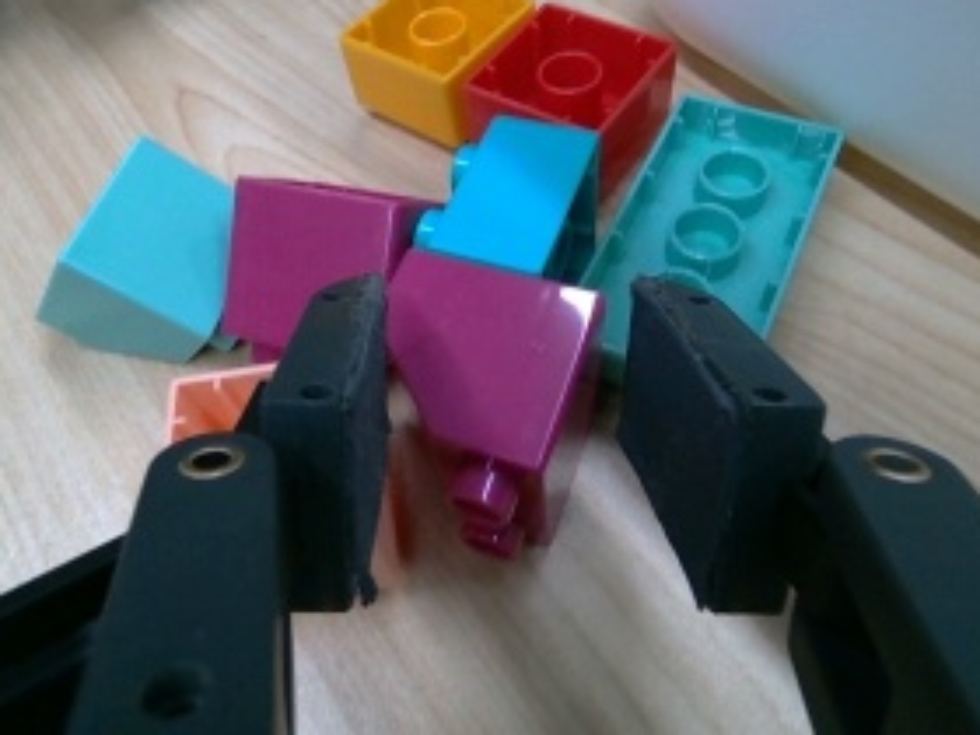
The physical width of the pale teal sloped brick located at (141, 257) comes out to 0.026 meters.
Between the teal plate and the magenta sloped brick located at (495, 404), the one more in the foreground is the magenta sloped brick.
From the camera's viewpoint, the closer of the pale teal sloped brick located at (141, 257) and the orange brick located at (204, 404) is the orange brick.
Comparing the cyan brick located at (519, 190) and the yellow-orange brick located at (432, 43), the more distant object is the yellow-orange brick.
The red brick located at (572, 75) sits 0.157 meters from the camera.
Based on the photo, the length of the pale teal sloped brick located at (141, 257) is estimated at 0.039 meters.
